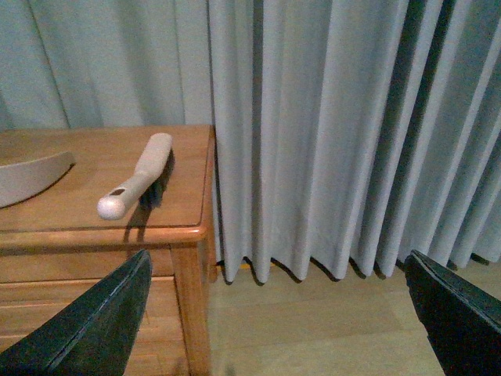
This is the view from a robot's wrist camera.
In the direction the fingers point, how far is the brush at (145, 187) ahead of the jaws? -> 26.6 centimeters
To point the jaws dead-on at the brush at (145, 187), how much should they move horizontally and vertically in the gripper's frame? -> left 14.2 centimeters, down 12.2 centimeters
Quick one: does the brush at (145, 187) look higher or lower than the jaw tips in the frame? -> higher
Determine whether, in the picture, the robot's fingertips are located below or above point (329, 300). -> above
